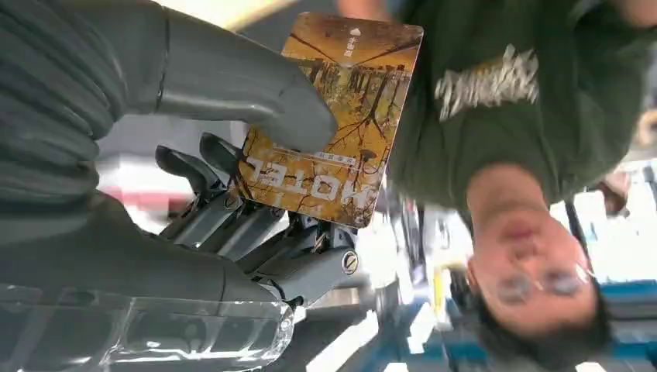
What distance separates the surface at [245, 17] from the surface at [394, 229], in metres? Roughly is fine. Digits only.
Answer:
1.7
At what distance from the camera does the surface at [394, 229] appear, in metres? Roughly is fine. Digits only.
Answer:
2.0
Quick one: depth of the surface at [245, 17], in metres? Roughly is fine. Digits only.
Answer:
0.5
